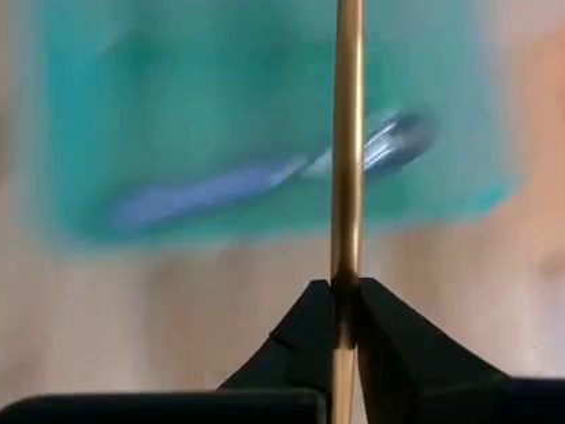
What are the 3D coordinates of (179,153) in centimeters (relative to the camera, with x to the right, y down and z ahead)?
(-5.3, -3.0, 23.3)

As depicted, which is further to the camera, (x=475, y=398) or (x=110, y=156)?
(x=110, y=156)

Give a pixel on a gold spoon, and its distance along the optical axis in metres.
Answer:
(345, 141), 0.102 metres

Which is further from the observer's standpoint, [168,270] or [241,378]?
[168,270]

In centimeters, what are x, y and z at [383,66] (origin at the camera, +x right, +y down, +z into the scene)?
(6.0, -8.6, 26.3)

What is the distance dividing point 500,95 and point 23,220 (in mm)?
277

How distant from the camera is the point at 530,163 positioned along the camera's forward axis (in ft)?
0.888

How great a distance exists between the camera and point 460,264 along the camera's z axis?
0.824 ft

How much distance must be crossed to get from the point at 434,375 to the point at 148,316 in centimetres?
18.1

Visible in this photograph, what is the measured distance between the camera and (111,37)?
0.236 m

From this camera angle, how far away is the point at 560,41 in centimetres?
29.0

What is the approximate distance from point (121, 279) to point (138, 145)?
0.223 ft

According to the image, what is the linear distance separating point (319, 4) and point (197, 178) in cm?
12.6

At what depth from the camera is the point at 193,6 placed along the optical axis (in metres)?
0.247

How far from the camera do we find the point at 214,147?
0.236m

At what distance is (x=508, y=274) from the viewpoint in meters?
0.255

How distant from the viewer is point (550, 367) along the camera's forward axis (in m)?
0.250

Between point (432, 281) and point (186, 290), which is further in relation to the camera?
point (432, 281)
